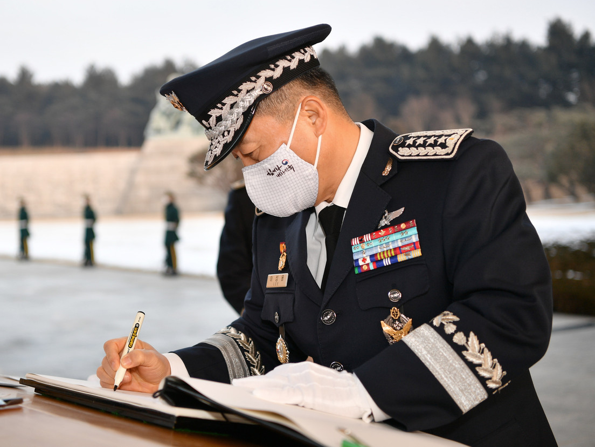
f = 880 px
Please tell me whether the white glove seen at [311, 388] or the jacket lapel seen at [362, 204] is farther from the camera. -> jacket lapel
How far is the jacket lapel seen at [362, 204] away from the white glove seen at [311, 388] in metres? Roughly is fine. -> 0.4
